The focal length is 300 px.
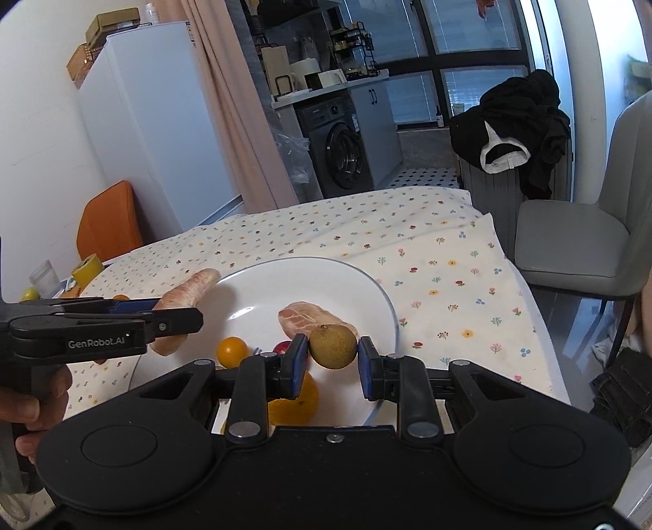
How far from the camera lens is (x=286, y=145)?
1391 mm

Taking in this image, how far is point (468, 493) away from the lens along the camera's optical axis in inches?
1.48

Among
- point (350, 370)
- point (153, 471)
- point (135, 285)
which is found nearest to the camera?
point (153, 471)

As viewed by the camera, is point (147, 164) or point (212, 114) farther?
point (212, 114)

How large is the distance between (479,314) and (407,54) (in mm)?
2726

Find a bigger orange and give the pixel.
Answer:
[296, 404]

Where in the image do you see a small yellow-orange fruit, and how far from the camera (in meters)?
(232, 351), 0.213 meters

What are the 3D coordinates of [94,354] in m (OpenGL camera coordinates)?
(-0.126, -0.045, -0.118)

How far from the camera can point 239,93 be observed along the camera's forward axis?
108.4 cm

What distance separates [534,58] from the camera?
1415 millimetres

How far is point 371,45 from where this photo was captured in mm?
2093

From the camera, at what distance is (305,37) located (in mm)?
2107

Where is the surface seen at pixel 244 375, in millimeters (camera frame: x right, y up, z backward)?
(-27, -31, -82)

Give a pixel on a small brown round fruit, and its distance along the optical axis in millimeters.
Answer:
(332, 347), 136 millimeters

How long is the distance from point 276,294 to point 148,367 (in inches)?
5.16

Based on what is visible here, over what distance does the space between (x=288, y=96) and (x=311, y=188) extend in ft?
1.738

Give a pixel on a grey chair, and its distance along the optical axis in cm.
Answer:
(578,236), 66.6 cm

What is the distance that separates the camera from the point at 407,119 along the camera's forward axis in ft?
8.143

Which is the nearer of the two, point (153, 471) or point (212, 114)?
point (153, 471)

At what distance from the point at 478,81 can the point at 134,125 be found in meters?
2.445

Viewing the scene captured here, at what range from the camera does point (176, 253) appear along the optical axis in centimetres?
48.7
